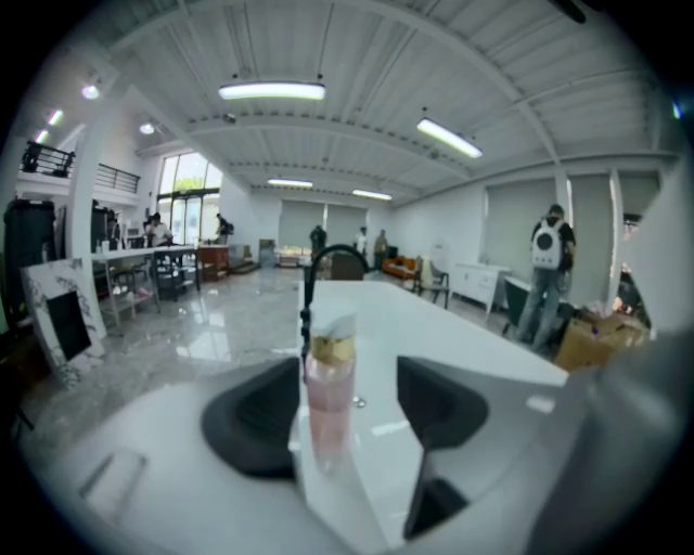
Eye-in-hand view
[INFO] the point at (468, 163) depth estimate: 254 centimetres
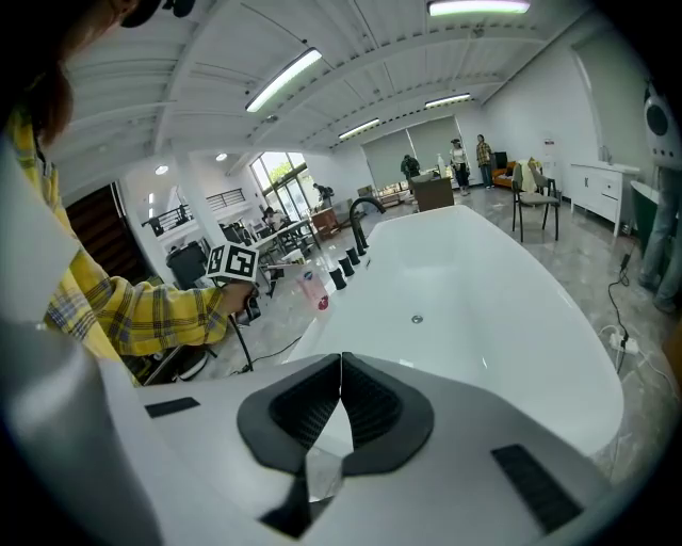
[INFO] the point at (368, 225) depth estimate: 403 centimetres
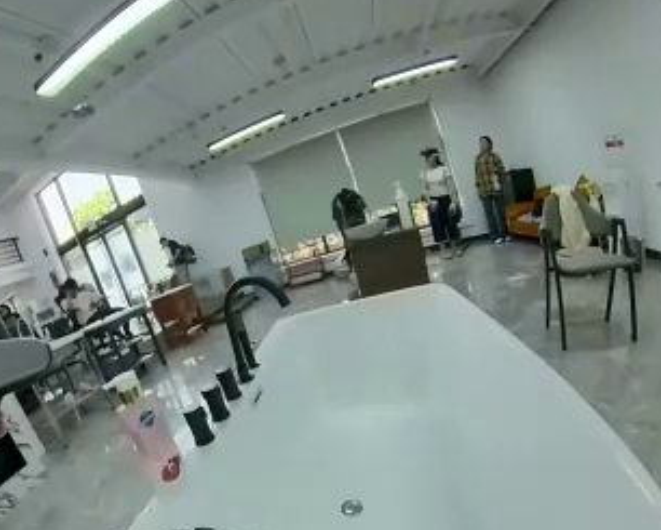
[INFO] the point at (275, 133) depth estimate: 592 centimetres
